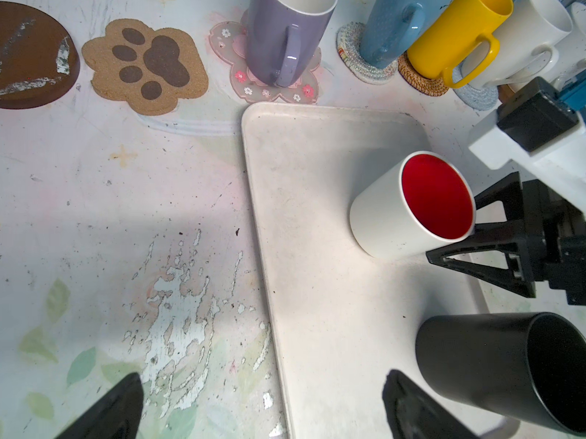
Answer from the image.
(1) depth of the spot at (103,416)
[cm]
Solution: It's 6.1cm away.
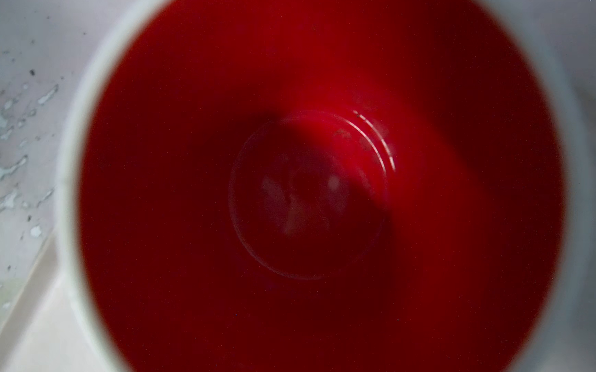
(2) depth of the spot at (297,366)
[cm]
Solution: It's 6.9cm away.
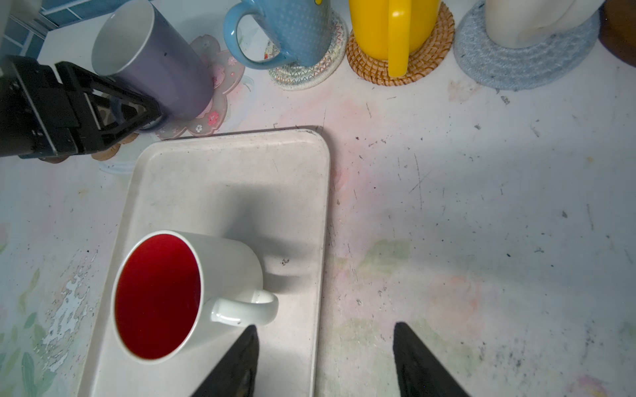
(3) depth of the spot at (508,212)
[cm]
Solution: It's 18.2cm away.
